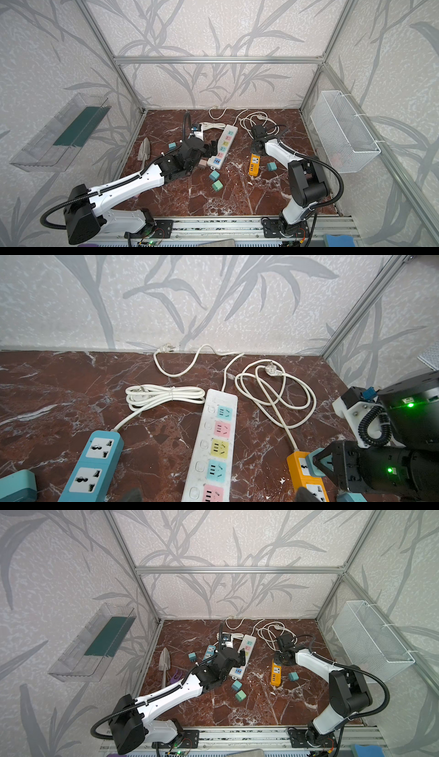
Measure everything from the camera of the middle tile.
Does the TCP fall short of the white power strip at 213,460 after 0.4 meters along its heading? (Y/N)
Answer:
N.
